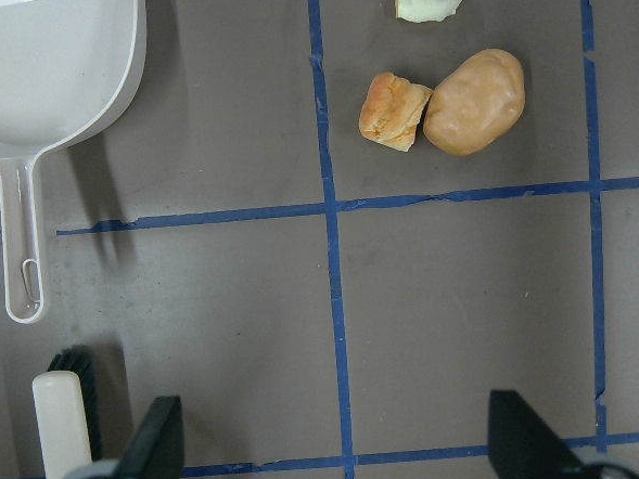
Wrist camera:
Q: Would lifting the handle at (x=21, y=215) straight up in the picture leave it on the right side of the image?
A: No.
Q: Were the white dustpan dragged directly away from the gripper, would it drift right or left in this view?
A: Left.
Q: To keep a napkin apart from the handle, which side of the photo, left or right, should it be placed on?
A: Right.
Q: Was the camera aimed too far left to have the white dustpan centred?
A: No.
